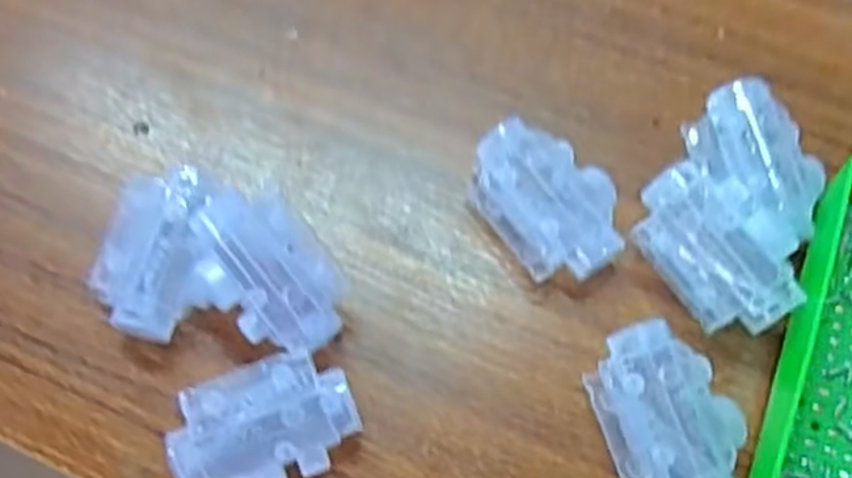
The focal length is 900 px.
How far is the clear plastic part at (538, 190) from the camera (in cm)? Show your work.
Edge pixels: (491, 128), (603, 267)
Real size ≈ 7.4 cm
Size in the image = √((603 − 491)² + (267 − 128)²) = 179 px
Distance from the camera = focal length × real size / size in the image = 900 × 7.4 / 179 = 37.2 cm
